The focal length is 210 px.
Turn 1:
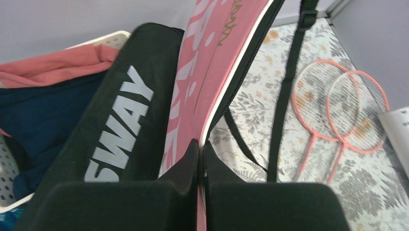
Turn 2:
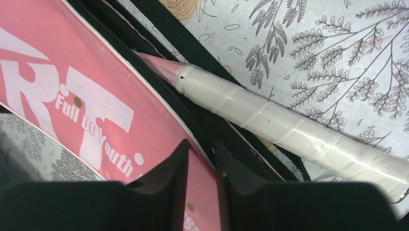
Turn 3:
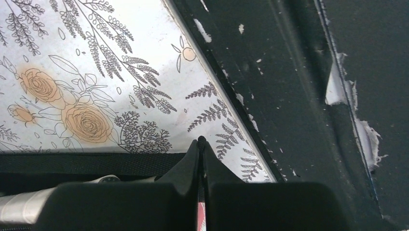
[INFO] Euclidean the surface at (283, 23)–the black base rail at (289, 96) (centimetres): 4.5
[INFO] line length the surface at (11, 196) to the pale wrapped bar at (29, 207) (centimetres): 2.7
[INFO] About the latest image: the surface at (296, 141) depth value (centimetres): 15.3
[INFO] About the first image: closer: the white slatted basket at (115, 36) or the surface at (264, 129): white slatted basket at (115, 36)
